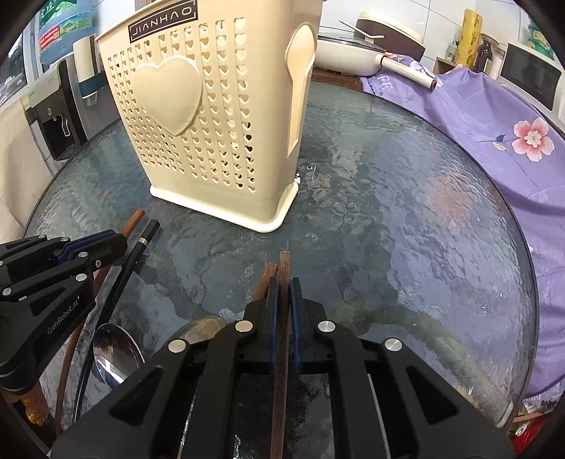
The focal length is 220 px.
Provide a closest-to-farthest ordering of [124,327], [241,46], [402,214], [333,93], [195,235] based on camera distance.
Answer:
1. [241,46]
2. [124,327]
3. [195,235]
4. [402,214]
5. [333,93]

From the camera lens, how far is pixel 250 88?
0.261ft

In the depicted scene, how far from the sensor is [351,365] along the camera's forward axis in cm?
5.6

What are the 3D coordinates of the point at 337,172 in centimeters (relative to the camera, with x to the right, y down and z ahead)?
(5.6, -5.7, 21.2)

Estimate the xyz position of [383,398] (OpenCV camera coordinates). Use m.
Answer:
(0.033, 0.056, 0.049)

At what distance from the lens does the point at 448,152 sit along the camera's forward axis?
28.3cm

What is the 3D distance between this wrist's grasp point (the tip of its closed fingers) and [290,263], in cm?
1.8

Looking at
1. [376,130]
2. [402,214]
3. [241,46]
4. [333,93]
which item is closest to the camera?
[241,46]

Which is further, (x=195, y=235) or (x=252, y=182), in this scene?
(x=195, y=235)

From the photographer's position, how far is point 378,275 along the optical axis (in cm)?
14.2

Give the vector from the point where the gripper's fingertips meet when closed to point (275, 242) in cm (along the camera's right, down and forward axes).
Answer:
(-0.6, -2.6, 2.8)

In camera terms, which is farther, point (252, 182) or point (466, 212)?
point (466, 212)

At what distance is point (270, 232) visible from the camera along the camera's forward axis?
16.2 centimetres

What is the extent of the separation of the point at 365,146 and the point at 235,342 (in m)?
0.27

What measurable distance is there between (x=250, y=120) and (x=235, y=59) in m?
0.03

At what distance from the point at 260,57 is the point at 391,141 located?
0.898ft

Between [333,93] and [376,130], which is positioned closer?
[376,130]

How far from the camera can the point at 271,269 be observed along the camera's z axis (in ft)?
0.45

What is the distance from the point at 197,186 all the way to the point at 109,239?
7.7cm

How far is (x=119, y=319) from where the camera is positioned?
111mm

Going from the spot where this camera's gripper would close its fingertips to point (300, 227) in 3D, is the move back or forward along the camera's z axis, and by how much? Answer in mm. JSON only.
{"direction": "forward", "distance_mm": 37}

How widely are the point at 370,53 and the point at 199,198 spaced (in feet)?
2.18

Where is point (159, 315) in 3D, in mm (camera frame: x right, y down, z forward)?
(-80, 57, 118)

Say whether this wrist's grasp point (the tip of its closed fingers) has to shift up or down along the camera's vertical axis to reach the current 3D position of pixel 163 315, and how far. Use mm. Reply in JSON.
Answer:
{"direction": "down", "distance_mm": 20}

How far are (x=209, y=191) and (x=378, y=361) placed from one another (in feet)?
0.47

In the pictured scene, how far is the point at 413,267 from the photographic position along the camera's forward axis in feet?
0.48

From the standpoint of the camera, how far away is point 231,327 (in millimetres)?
76
